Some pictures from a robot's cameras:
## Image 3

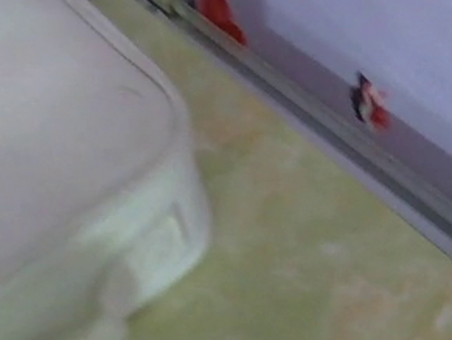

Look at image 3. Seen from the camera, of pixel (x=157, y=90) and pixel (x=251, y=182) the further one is pixel (x=251, y=182).
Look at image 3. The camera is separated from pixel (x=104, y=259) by 270 mm.
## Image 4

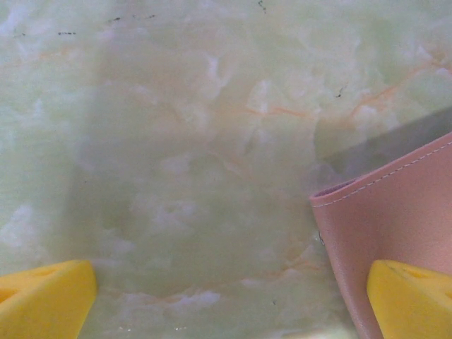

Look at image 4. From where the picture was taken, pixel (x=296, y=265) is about 102 mm away.
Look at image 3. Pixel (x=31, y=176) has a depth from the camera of 276 mm.
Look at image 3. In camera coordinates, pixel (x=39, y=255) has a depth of 249 mm.
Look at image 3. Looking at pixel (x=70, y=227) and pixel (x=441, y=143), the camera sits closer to pixel (x=70, y=227).
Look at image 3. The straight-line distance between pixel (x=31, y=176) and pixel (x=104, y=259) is 49 mm.
